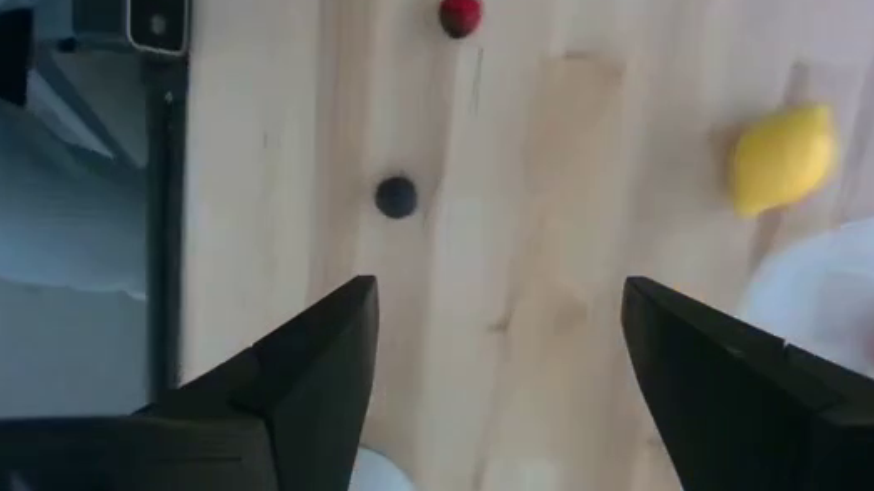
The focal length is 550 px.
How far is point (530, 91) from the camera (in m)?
0.291
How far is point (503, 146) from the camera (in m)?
0.295
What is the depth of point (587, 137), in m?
0.295
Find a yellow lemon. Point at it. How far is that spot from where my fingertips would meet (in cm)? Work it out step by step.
Where the fingertips would meet: at (514, 299), depth ≈ 10.9 cm
Yellow lemon: at (784, 157), depth ≈ 26.0 cm
Forward = object depth - fingertip depth = 26.0 - 10.9 = 15.1 cm
Right of the fingertips ≈ 14.5 cm
Down from the fingertips ≈ -4.2 cm
Distance = sqrt(forward^2 + right^2 + down^2) = sqrt(15.1^2 + 14.5^2 + (-4.2)^2) = 21.4 cm
